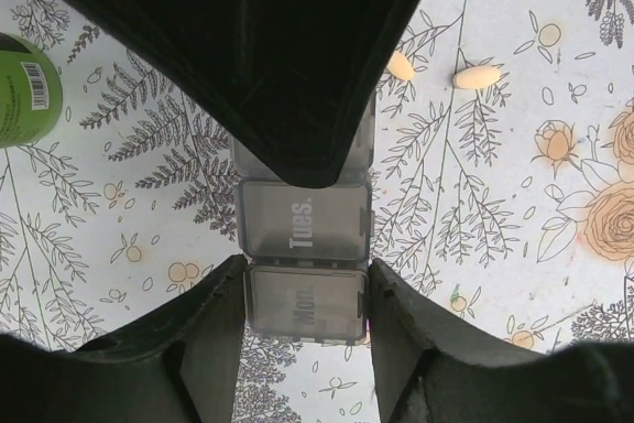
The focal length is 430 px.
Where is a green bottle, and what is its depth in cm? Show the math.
Position in the image: (9, 89)
Endpoints: (9, 36), (9, 145)
Size in the image = 145 - 36 = 109 px
Real size ≈ 4.5 cm
Depth = focal length * real size / size in the image = 430 * 4.5 / 109 = 17.8 cm
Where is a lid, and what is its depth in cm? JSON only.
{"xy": [295, 302], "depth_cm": 13.5}
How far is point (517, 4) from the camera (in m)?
0.181
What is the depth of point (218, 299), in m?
0.101
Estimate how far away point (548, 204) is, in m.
0.205
